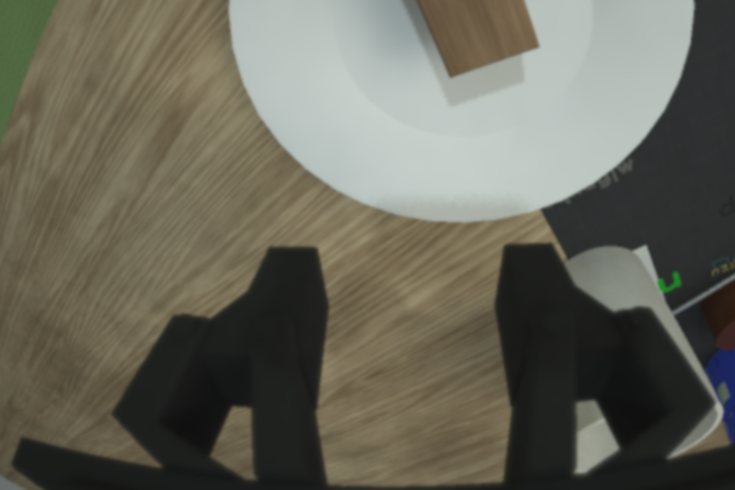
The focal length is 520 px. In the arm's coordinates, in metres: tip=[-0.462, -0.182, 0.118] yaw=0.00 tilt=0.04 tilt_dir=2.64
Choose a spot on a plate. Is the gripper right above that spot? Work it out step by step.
Plate: at (372, 43)
Going straight down, the gripper lands at: (419, 38)
Gap right in the image ≈ -0.020 m
Gap up in the image ≈ -0.002 m
Image right, in the arm's axes = (cos(yaw), sin(yaw)) = (cos(0.00), sin(0.00)) = (1.000, 0.000)
Image up, in the arm's axes = (-sin(yaw), cos(yaw)) = (0.000, 1.000)
Move = gap right × image right + gap up × image up = -0.020 × (1.000, 0.000) + (-0.002) × (0.000, 1.000) = (-0.020, -0.002) m
Goal = tip + move = (-0.462, -0.182) + (-0.020, -0.002) = (-0.482, -0.184) m
Distance to move = √((-0.020)² + (-0.002)²) = 0.02010 m
Lined up (within 0.02 m)? 0.02010 ≥ 0.02, so no
